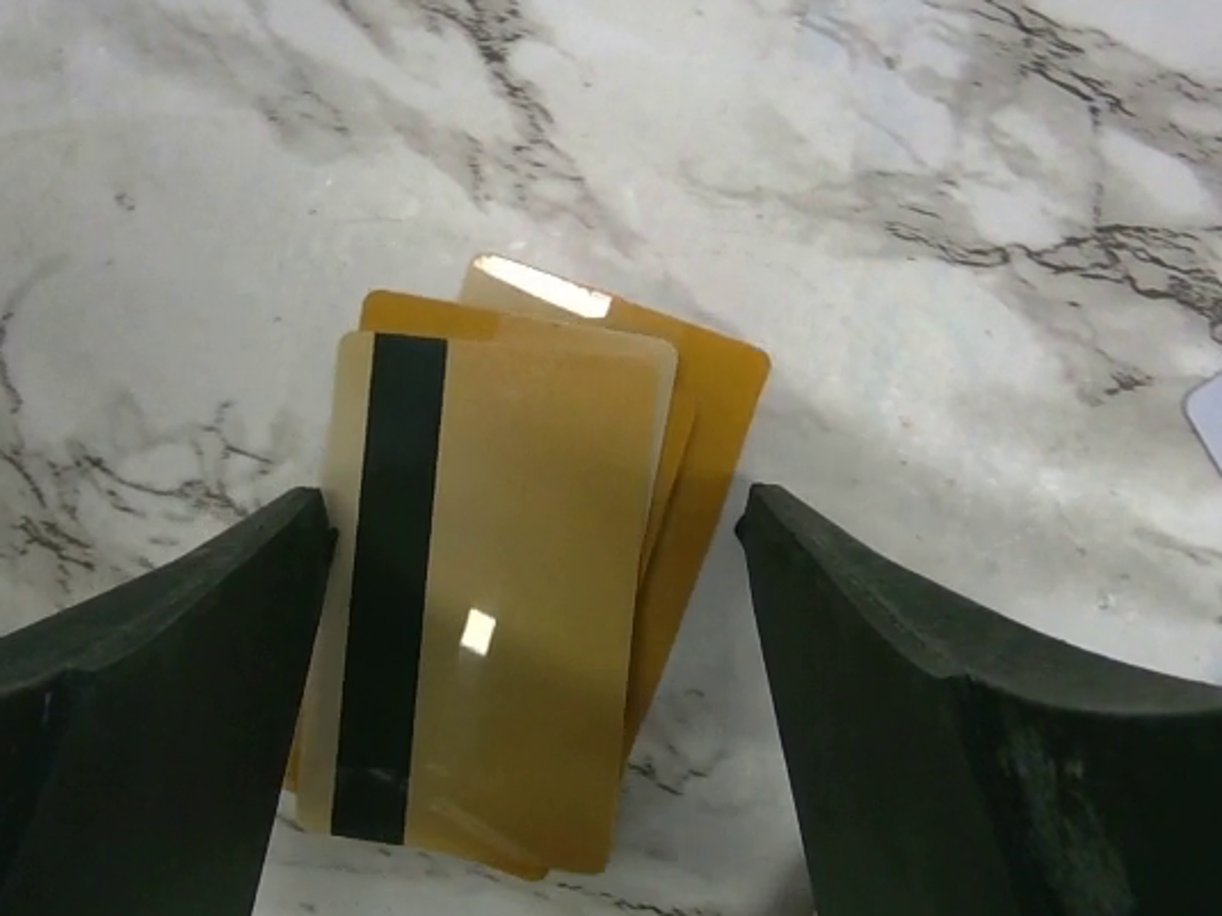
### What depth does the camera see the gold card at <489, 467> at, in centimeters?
14.0 centimeters, roughly.

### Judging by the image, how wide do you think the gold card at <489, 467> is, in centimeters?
Just about 4.8 centimeters.

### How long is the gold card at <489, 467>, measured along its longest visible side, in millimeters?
Roughly 81 millimeters at its longest.

